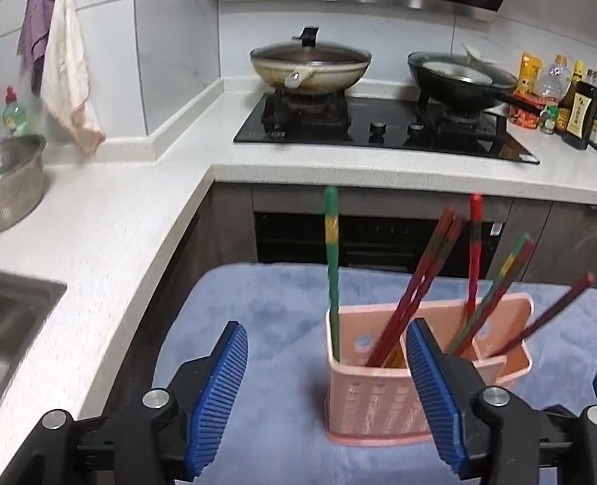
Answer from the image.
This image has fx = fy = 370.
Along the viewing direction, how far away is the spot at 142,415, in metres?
Maybe 0.073 m.
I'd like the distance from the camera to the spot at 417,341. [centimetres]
It's roughly 10.8 cm from the lens.
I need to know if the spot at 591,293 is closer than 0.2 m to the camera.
No
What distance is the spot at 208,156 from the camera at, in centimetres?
75.9 cm or so.
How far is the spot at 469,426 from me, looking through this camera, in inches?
It's about 2.7 in away.
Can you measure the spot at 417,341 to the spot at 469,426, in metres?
Best guess: 0.041 m.
